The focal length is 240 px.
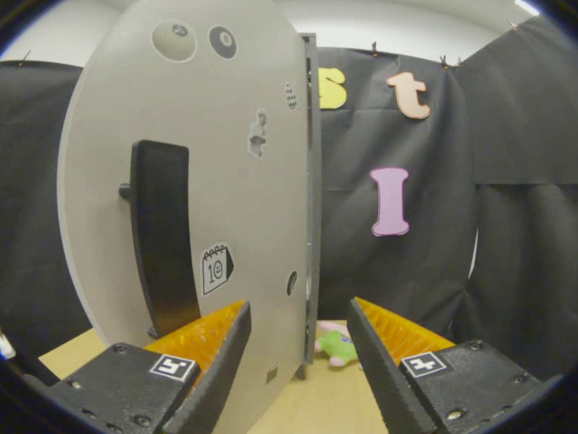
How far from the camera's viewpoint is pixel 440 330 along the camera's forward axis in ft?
2.874

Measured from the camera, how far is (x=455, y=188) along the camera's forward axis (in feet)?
2.667

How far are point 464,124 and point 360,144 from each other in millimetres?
541

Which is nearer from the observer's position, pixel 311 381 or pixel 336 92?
pixel 311 381

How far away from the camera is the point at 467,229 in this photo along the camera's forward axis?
81.4cm

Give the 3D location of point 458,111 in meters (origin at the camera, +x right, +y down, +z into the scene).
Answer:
(0.775, -0.546, 0.751)

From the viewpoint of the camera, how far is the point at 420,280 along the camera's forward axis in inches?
34.94

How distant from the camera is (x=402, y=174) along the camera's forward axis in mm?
844

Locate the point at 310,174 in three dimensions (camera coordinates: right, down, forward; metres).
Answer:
(0.035, -0.080, 0.386)

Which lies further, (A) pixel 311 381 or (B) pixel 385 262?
(B) pixel 385 262

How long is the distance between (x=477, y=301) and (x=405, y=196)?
667mm

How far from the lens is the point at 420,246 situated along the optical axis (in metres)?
0.873

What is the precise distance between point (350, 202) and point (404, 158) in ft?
0.996

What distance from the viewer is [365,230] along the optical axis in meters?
0.905

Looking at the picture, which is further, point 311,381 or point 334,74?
point 334,74

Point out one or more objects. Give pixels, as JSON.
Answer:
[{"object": "shoe cabinet door", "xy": [225, 186]}, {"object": "wooden table", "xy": [313, 413]}]

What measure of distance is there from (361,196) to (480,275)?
2.280ft

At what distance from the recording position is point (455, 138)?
0.781 meters
